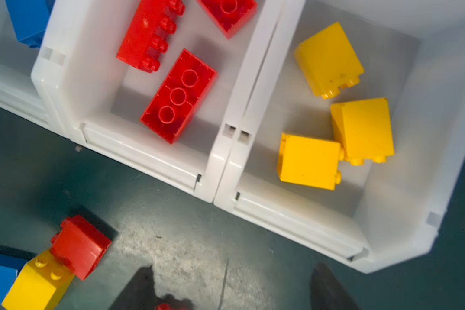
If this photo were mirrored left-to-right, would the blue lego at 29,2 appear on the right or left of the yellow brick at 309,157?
right
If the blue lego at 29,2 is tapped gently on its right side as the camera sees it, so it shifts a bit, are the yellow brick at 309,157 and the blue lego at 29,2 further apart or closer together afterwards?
further apart
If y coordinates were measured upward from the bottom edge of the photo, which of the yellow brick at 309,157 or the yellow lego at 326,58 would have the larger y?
the yellow lego
